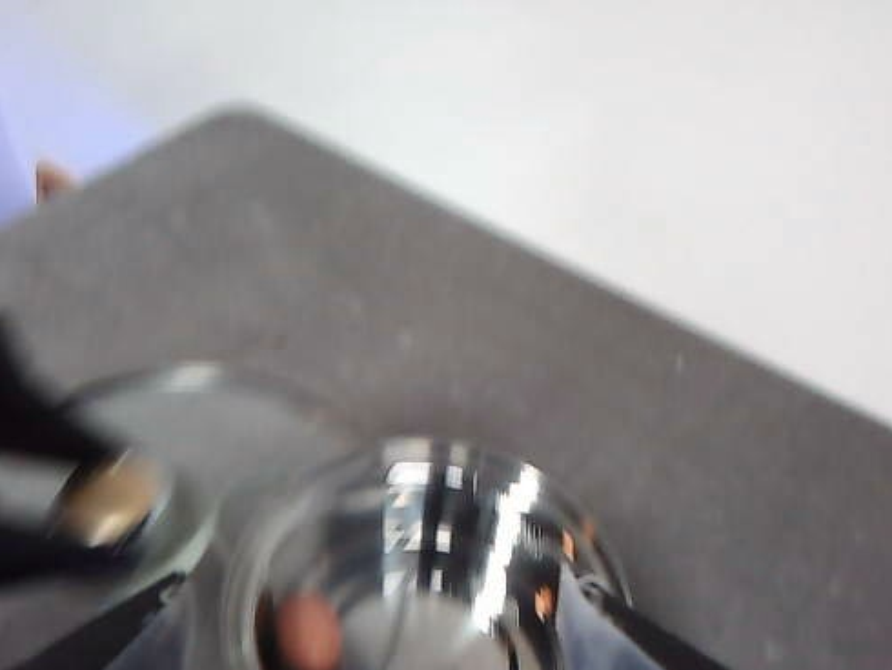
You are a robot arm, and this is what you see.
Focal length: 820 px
side shift to align with the egg near [308, 629]:
4.8 centimeters left
the egg near [308, 629] depth (from camera):
49.6 centimeters
